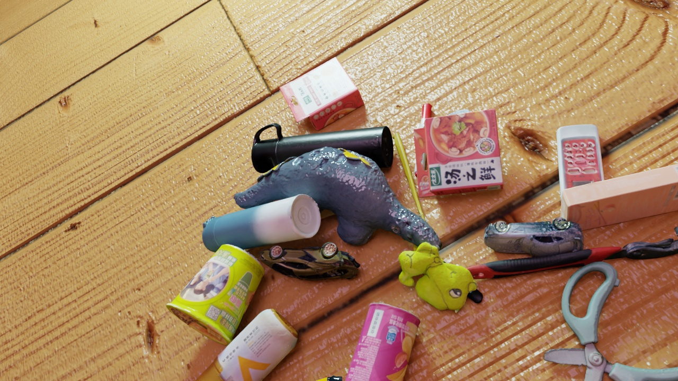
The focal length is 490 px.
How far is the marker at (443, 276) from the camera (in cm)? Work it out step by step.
Edges: (410, 253), (479, 302)
Real size across the line of sight ≈ 11.7 cm
Apparent size = √((479 - 410)² + (302 - 253)²) = 85 px
Distance = focal length × real size / apparent size = 490 × 11.7 / 85 = 67.4 cm
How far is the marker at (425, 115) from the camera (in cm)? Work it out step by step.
Edges: (424, 104), (417, 177)
Real size across the line of sight ≈ 12.2 cm
Apparent size = √((424 - 417)² + (177 - 104)²) = 73 px
Distance = focal length × real size / apparent size = 490 × 12.2 / 73 = 81.9 cm
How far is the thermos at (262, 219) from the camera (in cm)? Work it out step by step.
Edges: (202, 234), (320, 213)
Real size across the line of sight ≈ 18.6 cm
Apparent size = √((320 - 202)² + (234 - 213)²) = 120 px
Distance = focal length × real size / apparent size = 490 × 18.6 / 120 = 76.0 cm
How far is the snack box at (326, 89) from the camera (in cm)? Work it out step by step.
Edges: (292, 113), (352, 80)
Real size across the line of sight ≈ 13.0 cm
Apparent size = √((352 - 292)² + (113 - 80)²) = 68 px
Distance = focal length × real size / apparent size = 490 × 13.0 / 68 = 93.7 cm
